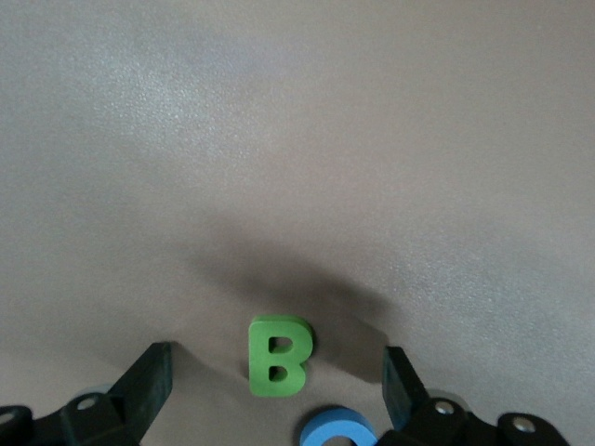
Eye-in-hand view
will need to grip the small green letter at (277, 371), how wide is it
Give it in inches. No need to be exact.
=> Around 1 inch
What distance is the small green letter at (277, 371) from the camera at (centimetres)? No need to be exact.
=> Around 15 centimetres
